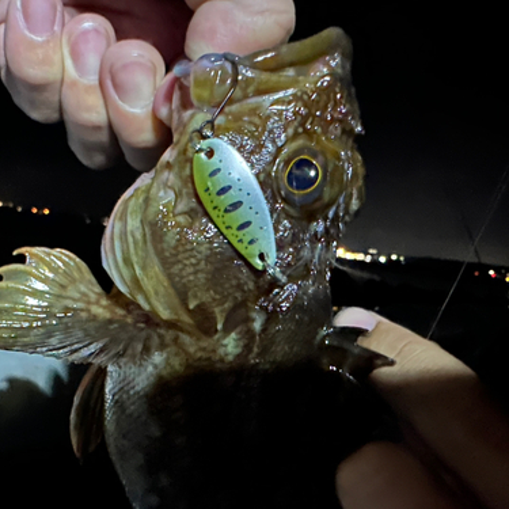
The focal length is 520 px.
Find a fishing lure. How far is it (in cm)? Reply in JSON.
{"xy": [232, 193], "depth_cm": 10.9}
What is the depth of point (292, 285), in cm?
12.1
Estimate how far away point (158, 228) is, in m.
0.116
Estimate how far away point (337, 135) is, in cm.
11.9
